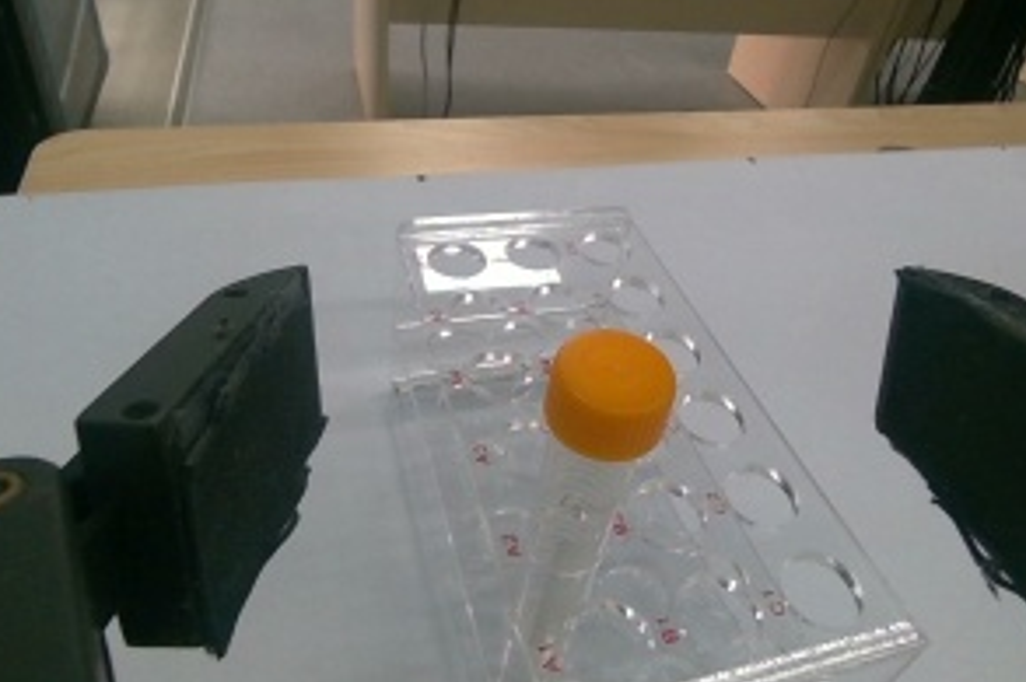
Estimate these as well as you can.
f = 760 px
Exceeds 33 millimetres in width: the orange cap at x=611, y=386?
no
